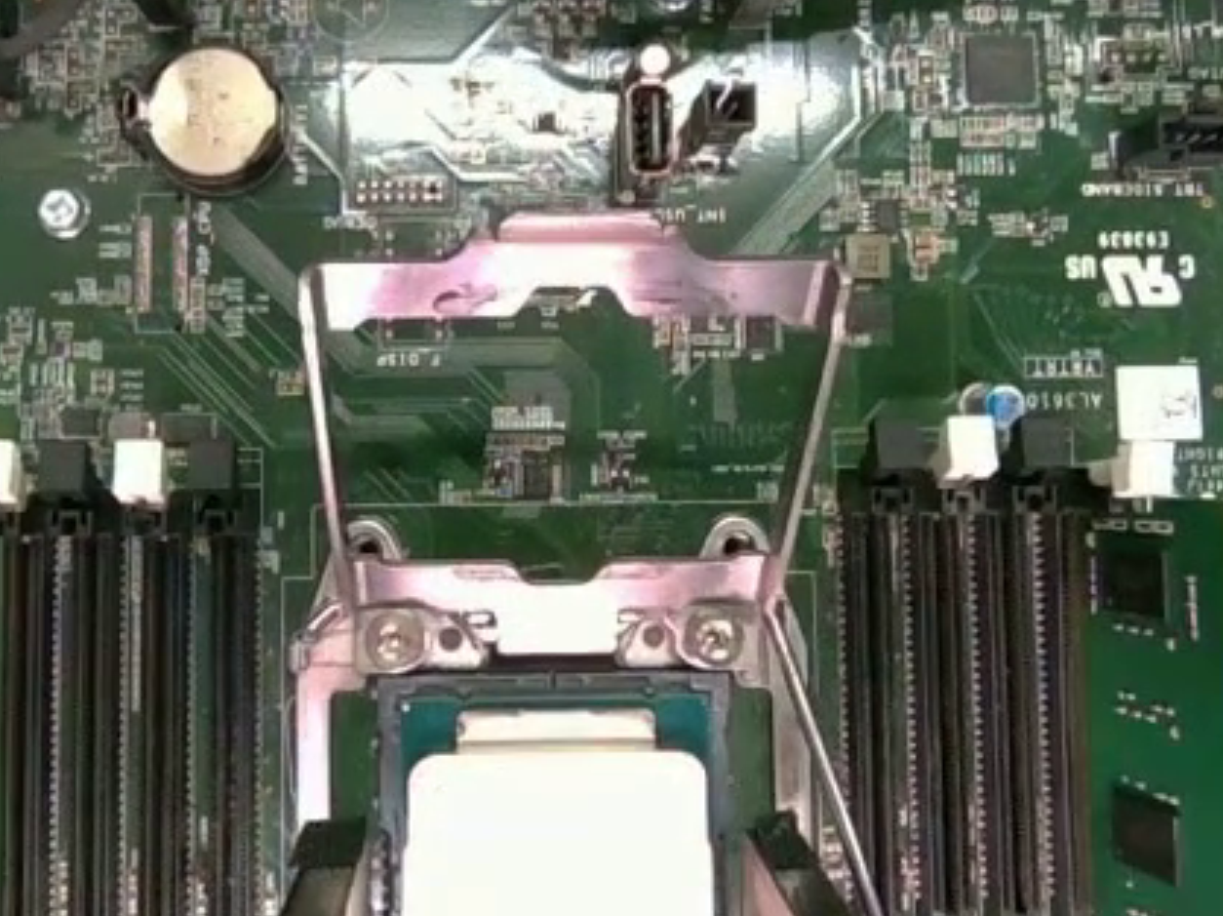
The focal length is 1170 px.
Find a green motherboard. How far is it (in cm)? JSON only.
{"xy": [1122, 721], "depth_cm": 16.1}
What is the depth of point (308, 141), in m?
0.18
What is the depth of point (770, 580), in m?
0.17
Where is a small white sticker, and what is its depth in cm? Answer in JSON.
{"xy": [1160, 399], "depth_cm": 17.8}
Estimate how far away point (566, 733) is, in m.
0.17
